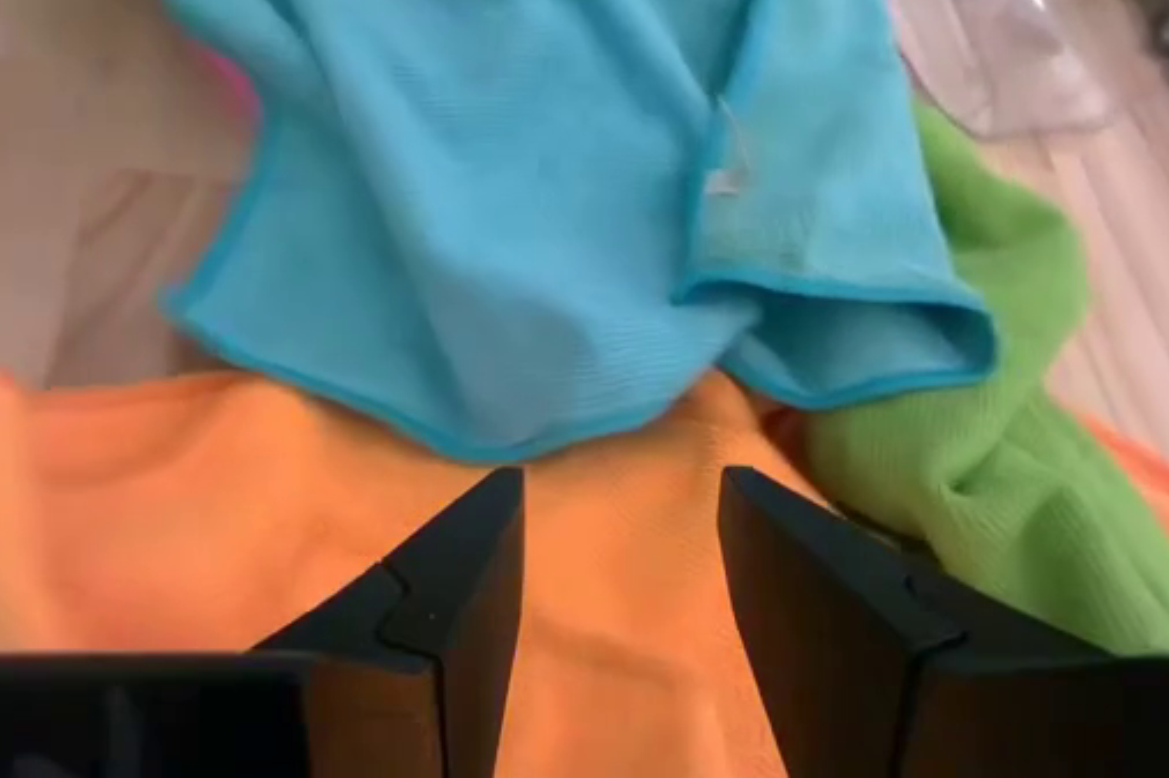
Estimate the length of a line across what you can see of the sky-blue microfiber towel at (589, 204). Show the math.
Real size ≈ 20.8 cm
Edges: (236, 204), (932, 204)
Apparent size = 932 − 236 = 696 px
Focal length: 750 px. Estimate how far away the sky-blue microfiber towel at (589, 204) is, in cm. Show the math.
Depth = focal length × real size / apparent size = 750 × 20.8 / 696 = 22.4 cm
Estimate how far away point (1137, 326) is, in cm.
34.8
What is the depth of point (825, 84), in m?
0.252
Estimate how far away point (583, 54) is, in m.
0.229
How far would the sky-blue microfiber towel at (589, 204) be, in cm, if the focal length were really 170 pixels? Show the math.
Depth = focal length × real size / apparent size = 170 × 20.8 / 696 = 5.1 cm
